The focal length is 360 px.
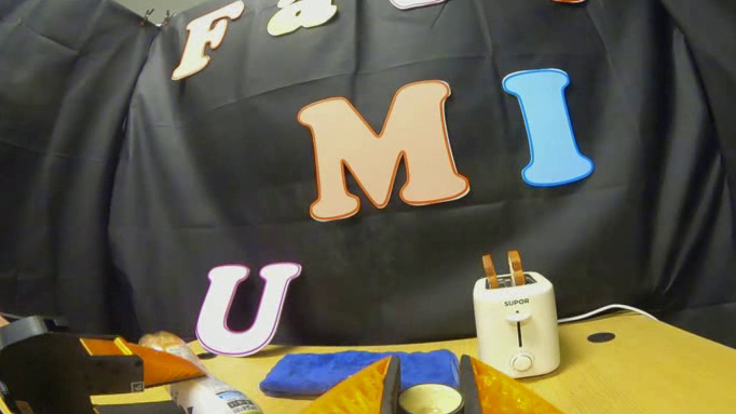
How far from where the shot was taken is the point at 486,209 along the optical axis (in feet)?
2.281

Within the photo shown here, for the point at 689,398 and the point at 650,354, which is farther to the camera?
the point at 650,354

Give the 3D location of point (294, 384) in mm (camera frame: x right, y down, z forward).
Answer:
(-135, 326, 500)

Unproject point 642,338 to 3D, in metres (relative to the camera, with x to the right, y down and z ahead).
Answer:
(0.473, 0.273, 0.433)

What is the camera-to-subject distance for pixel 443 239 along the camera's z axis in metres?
0.719

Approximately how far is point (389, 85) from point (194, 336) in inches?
37.14

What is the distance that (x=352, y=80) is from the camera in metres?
0.832

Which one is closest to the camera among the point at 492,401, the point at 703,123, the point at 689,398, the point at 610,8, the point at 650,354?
the point at 492,401

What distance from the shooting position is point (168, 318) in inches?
34.48

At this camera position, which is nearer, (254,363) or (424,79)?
(254,363)

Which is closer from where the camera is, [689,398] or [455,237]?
[689,398]

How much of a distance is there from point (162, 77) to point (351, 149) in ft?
2.776

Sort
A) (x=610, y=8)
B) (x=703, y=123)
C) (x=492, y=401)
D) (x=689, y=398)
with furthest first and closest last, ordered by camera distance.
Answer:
1. (x=610, y=8)
2. (x=703, y=123)
3. (x=689, y=398)
4. (x=492, y=401)

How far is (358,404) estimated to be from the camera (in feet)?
0.344

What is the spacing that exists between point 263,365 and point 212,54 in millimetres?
1070

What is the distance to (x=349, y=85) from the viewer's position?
0.829 metres

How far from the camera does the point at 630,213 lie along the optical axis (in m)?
0.572

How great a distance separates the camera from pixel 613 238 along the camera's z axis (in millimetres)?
586

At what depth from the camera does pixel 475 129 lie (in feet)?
2.369

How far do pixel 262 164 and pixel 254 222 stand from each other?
0.534ft

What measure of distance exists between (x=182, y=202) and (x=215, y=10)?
2.929ft

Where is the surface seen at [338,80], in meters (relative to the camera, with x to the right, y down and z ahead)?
(-0.086, -0.364, 0.841)

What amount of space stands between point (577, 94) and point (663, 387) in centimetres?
69.7
